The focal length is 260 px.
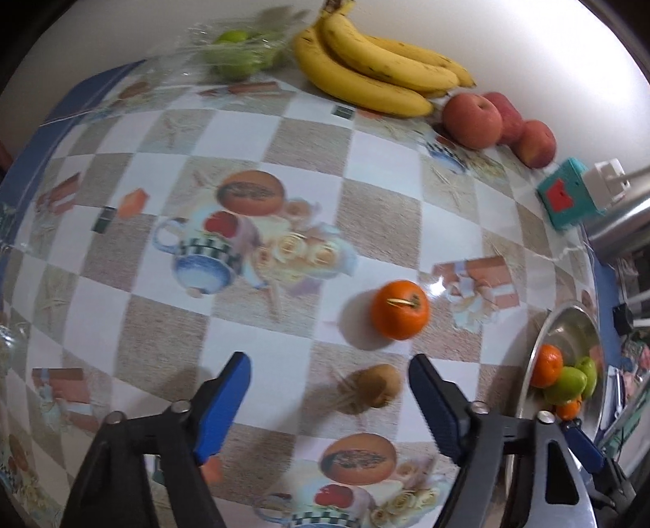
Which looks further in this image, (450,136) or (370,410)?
(450,136)

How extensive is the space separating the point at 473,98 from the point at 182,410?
0.34m

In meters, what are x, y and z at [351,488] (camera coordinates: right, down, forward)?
(0.017, 0.142, 0.115)

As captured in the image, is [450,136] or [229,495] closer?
[229,495]

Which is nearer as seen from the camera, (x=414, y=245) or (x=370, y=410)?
(x=370, y=410)

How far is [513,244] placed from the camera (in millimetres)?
202

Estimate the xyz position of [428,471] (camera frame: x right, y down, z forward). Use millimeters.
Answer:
(74, 145, 124)

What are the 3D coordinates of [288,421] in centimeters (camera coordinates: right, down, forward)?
(-2.2, 9.2, 12.8)

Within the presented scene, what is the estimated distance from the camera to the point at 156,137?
0.18 meters

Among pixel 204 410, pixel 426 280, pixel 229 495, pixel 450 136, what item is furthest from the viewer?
pixel 450 136

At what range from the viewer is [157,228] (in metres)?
0.16

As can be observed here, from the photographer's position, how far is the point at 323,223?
175 millimetres

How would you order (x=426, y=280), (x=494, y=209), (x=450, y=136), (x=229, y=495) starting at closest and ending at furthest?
1. (x=229, y=495)
2. (x=426, y=280)
3. (x=494, y=209)
4. (x=450, y=136)

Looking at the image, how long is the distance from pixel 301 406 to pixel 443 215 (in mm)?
179

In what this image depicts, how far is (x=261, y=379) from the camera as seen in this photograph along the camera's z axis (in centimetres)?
13.5

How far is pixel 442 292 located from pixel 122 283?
0.23m

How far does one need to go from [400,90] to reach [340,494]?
34.6 cm

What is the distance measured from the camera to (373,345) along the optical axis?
152mm

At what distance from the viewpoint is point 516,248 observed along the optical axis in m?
0.20

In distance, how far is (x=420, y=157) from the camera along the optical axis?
213 millimetres

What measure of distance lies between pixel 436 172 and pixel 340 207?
107 millimetres

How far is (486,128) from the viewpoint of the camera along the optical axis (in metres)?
0.20

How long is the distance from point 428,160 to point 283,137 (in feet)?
0.44
